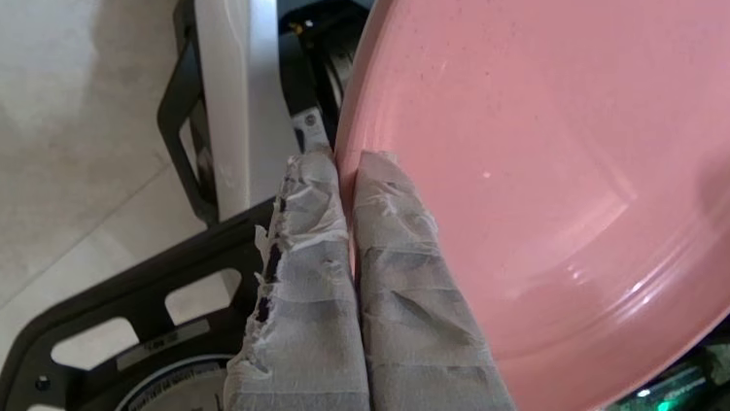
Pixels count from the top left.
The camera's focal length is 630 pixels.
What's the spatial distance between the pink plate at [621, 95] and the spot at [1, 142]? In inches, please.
32.1 in.
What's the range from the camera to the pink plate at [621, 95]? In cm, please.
18.9 cm.
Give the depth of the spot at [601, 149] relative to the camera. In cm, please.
19.6 cm.
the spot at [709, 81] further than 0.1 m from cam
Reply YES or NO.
YES.
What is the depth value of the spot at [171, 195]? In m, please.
0.909 m.
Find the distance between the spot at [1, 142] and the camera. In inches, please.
30.9 in.
